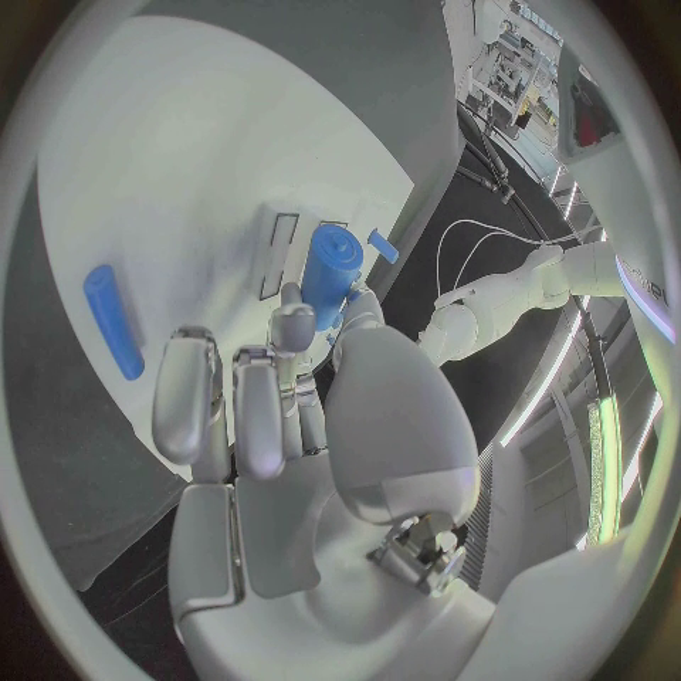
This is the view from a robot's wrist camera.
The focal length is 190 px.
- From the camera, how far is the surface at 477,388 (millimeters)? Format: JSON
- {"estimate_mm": 783}
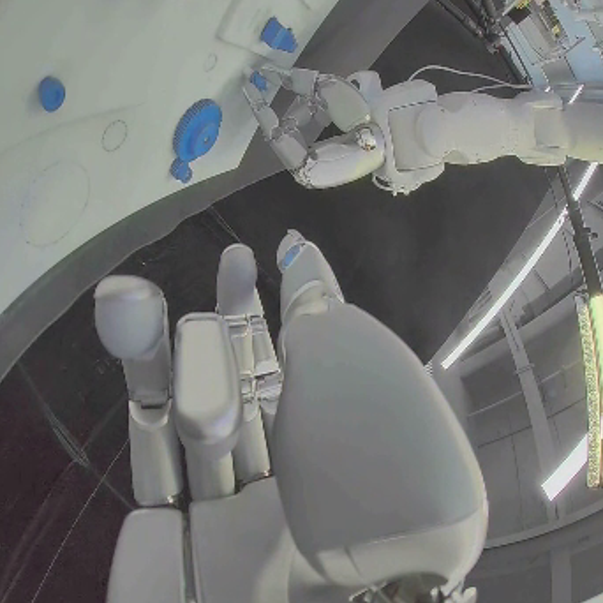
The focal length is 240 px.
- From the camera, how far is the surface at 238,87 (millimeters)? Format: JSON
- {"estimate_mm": 241}
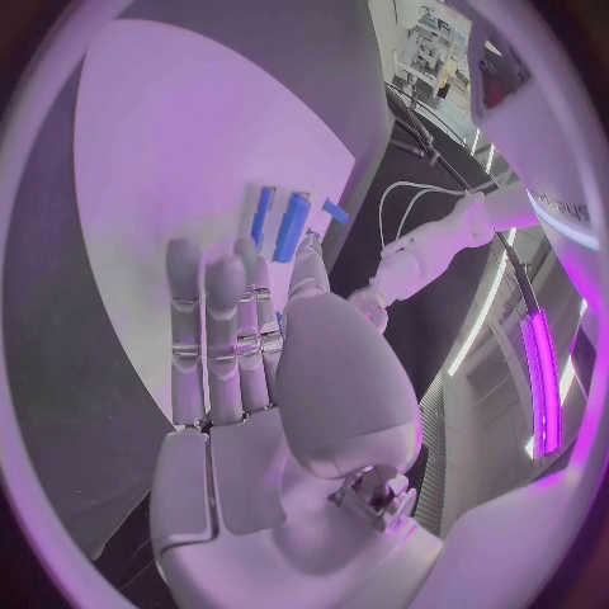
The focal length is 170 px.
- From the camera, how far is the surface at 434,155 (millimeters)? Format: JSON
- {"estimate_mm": 461}
